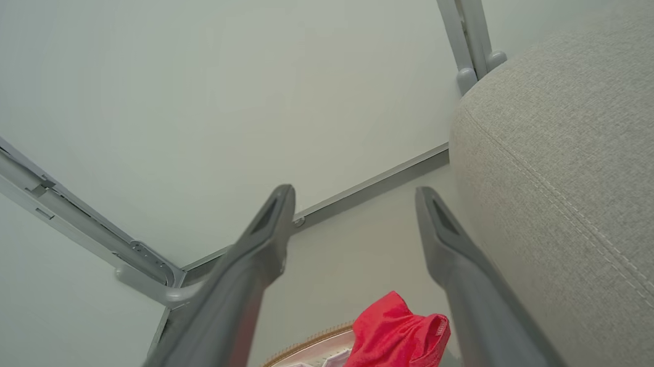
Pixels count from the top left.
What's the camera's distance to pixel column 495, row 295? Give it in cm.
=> Close to 6.3 centimetres.
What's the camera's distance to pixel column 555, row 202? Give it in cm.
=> Close to 23.0 centimetres.
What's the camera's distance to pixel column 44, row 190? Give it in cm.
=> Close to 76.0 centimetres.
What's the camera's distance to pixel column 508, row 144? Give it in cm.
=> Close to 29.4 centimetres.
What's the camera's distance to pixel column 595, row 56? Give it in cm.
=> Close to 27.7 centimetres.
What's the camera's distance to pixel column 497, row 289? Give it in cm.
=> Close to 6.4 centimetres.
